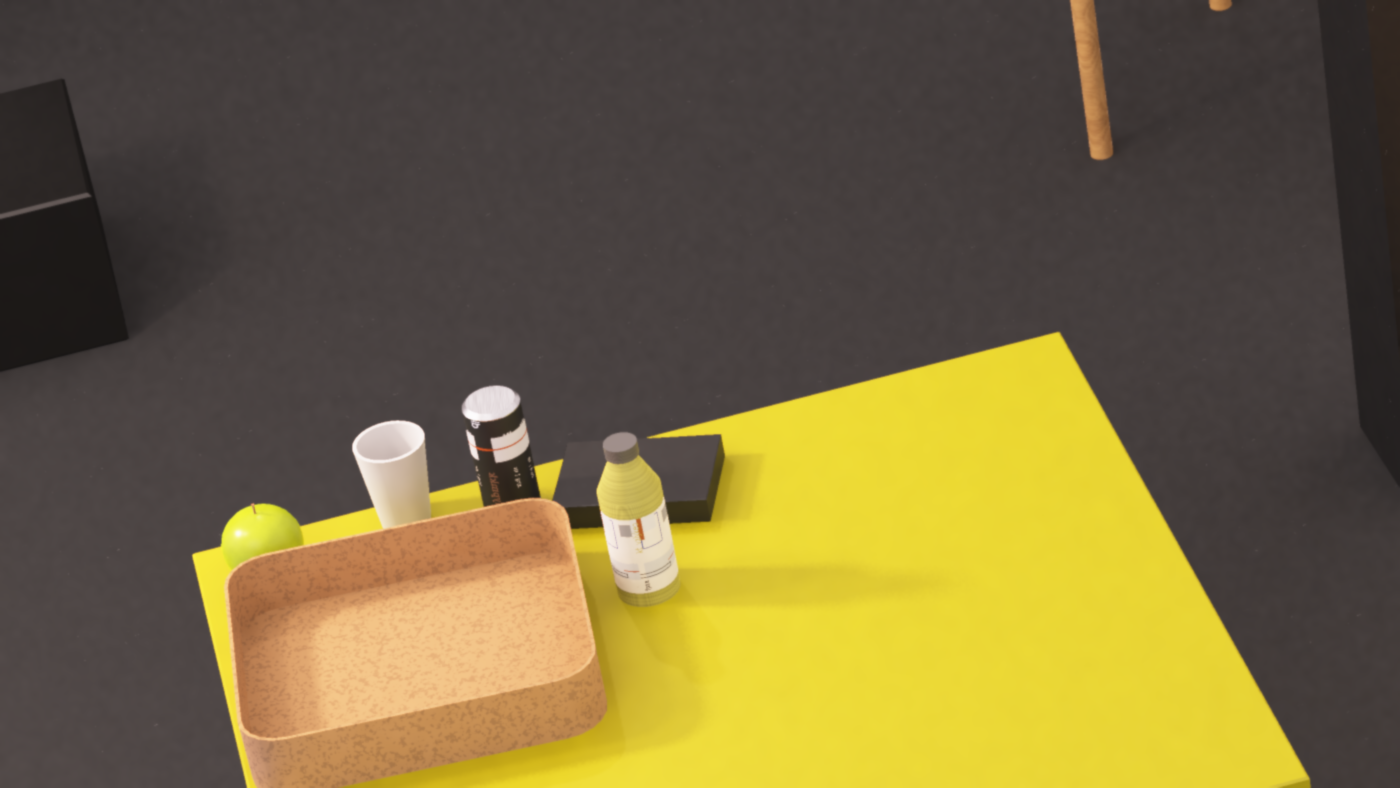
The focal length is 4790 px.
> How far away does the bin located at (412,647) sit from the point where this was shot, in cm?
424
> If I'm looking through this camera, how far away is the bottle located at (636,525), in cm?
419
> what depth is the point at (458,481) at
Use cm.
559
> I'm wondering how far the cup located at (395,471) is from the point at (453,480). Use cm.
125
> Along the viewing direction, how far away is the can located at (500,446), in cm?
430
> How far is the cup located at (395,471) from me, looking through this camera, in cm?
434
